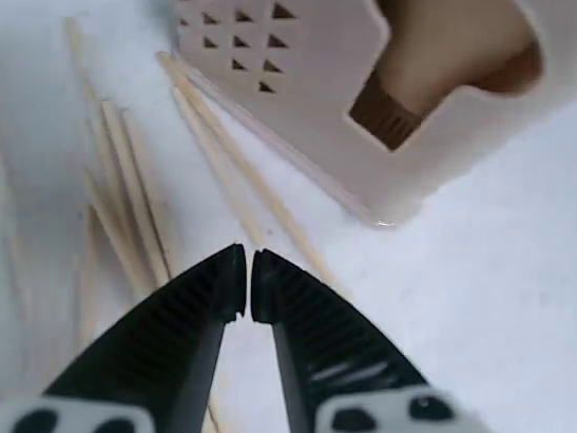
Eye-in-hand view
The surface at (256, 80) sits 195 mm from the camera.
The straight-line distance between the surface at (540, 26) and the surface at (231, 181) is 143 mm.
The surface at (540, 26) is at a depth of 101 mm.
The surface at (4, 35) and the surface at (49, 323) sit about 141 mm from each other.
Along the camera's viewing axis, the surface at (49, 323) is 186 mm out.
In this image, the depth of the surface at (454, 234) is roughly 229 mm.
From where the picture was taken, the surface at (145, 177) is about 210 mm away.
